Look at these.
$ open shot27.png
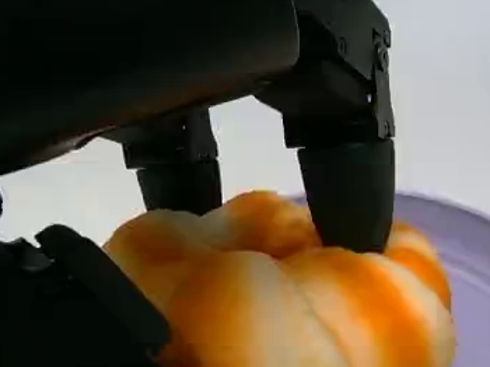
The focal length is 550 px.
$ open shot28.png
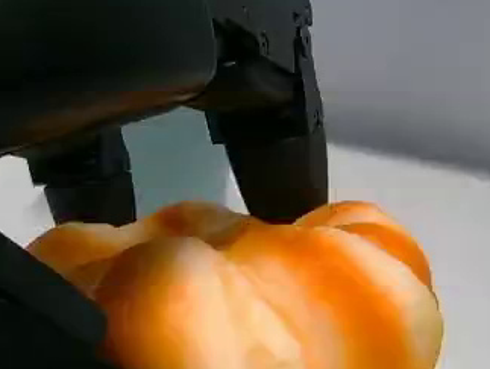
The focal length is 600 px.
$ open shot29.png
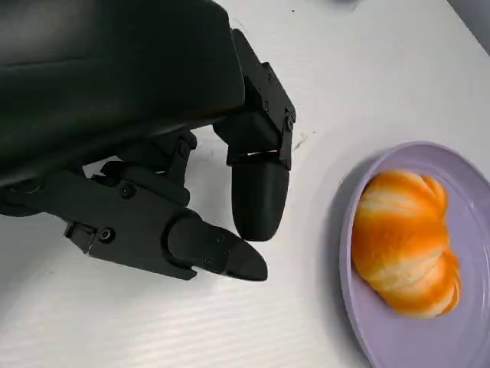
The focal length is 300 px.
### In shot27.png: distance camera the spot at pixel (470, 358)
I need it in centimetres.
19.8

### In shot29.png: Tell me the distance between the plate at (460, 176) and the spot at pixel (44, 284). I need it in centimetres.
32.4

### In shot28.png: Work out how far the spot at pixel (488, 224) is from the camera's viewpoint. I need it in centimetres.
38.3

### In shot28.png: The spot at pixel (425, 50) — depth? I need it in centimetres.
42.2

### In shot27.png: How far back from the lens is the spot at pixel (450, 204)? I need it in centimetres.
23.2

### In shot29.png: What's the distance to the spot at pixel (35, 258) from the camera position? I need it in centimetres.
14.9

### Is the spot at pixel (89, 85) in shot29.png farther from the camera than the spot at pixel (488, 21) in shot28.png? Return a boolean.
False

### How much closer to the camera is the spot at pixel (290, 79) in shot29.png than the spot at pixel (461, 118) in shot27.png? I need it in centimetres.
8.4

